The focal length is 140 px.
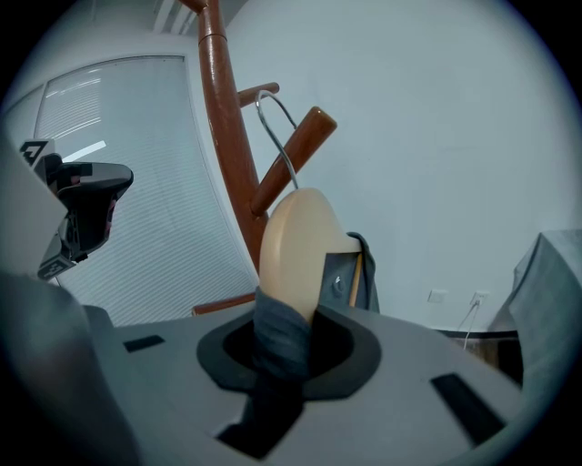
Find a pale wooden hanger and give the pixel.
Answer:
(294,245)

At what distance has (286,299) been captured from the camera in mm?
75

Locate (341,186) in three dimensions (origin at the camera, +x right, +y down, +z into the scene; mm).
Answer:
(218, -204, 580)

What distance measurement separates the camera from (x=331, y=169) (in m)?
0.57

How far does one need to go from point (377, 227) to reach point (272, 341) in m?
0.64

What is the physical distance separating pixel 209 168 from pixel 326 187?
65.7cm

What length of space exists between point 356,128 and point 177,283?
1071mm

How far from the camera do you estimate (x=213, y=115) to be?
87 millimetres

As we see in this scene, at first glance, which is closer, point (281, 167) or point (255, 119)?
point (281, 167)

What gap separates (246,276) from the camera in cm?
89.0

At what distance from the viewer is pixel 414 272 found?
0.53m

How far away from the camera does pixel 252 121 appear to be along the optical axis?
0.65 metres

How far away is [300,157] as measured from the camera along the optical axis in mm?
75

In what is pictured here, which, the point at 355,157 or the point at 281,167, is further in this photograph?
the point at 355,157

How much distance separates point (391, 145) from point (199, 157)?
0.92 m

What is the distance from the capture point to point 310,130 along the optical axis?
2.43 inches

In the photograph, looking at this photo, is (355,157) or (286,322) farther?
(355,157)

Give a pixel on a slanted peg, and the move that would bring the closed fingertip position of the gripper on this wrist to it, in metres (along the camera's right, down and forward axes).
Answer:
(296, 154), offset (0.009, -0.098, -0.033)

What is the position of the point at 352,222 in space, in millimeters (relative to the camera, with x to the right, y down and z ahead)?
(287, -43, 630)
